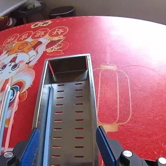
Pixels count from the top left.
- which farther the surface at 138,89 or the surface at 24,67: the surface at 24,67
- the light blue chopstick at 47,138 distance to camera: 18.8 centimeters
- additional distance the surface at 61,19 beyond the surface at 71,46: 14.6 centimeters
